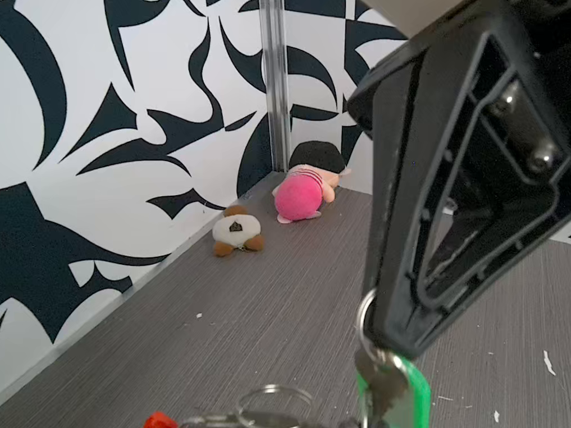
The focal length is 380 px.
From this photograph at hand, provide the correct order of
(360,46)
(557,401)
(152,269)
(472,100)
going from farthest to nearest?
(360,46), (152,269), (557,401), (472,100)

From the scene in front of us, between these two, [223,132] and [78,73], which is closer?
[78,73]

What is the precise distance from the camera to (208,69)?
0.68 meters

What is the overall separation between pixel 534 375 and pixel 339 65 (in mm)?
612

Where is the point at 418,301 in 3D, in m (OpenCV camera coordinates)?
(0.035, 0.021, 0.092)

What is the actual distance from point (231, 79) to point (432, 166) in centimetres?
69.8

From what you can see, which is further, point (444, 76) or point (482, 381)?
point (482, 381)

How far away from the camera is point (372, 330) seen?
0.305ft

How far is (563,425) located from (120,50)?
26.92 inches

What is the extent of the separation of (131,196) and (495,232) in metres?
0.57

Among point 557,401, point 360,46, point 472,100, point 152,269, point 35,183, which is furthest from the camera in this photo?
point 360,46

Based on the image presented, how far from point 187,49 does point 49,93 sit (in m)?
0.22

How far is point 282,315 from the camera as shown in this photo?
525 mm

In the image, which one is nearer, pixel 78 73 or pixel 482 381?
pixel 482 381

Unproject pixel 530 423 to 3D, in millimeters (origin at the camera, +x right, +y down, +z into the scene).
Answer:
(269, 217, 361)

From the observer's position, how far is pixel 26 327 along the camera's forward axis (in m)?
0.51

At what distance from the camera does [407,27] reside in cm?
12.7

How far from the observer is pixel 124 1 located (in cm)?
53.7

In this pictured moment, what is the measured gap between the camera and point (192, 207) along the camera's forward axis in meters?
0.72

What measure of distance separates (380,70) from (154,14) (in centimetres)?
53.3

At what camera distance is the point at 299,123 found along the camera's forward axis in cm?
86.5

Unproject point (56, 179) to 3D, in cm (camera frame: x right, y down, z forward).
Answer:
(-26.1, -3.6, 51.2)

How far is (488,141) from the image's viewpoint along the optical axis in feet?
0.33
